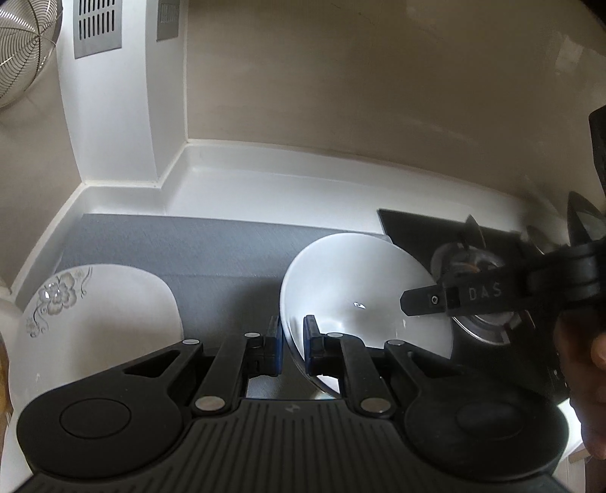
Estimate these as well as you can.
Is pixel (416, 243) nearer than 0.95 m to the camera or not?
Yes
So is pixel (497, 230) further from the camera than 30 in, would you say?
No
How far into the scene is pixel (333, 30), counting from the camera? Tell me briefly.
From the lens, pixel (333, 30) is about 337 mm away.
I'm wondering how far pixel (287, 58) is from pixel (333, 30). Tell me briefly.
The estimated distance from pixel (287, 58) to pixel (333, 30) is 90 mm.
